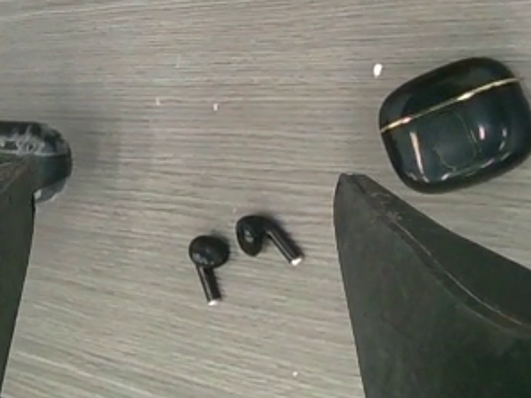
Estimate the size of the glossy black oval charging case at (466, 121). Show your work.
True size ~ 5.1 cm
Edges: (390, 153), (525, 98)
Size in pixels = sqrt((525 - 390)**2 + (153 - 98)**2) = 146 px
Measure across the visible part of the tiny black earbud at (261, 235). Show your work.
True size ~ 2.6 cm
Edges: (236, 230), (295, 244)
Size in pixels = sqrt((295 - 236)**2 + (244 - 230)**2) = 61 px
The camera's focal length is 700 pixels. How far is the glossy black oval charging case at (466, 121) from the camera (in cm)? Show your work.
Distance = focal length * true size / size in pixels = 700 * 5.1 / 146 = 24.5 cm
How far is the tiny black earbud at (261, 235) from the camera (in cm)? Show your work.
Distance = focal length * true size / size in pixels = 700 * 2.6 / 61 = 29.8 cm
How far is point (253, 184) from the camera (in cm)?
31.7
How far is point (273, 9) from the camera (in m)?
0.319
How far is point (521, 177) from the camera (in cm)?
25.6
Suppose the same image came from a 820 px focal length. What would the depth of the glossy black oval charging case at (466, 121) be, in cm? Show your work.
Distance = focal length * true size / size in pixels = 820 * 5.1 / 146 = 28.6 cm
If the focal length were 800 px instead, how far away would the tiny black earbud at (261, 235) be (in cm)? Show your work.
Distance = focal length * true size / size in pixels = 800 * 2.6 / 61 = 34.1 cm
